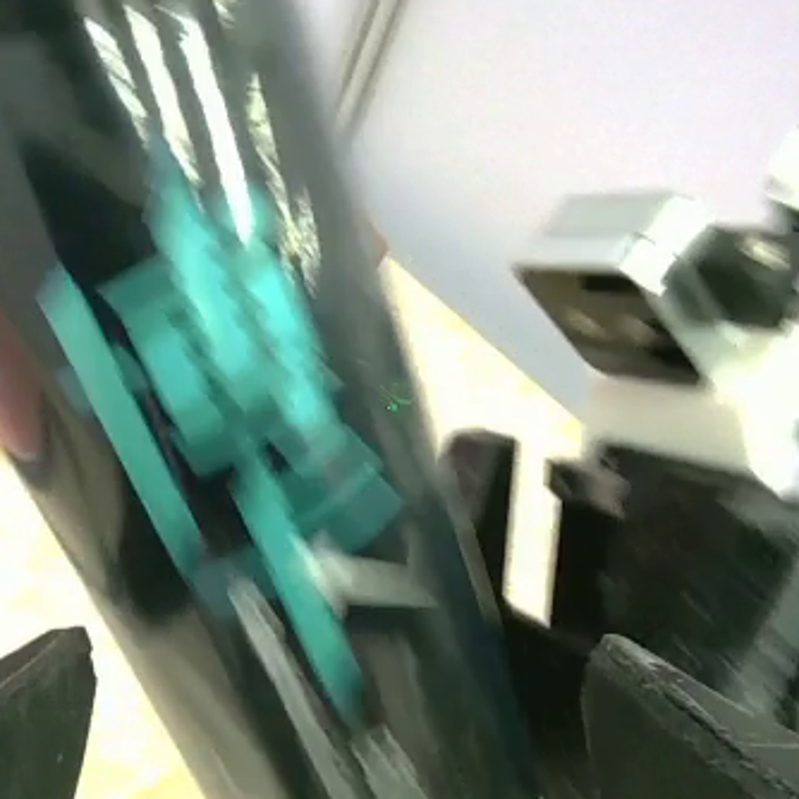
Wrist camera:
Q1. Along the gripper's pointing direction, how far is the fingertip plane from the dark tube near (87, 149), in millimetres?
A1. 28mm.

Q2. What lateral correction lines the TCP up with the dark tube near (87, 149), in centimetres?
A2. Left: 3.0cm.

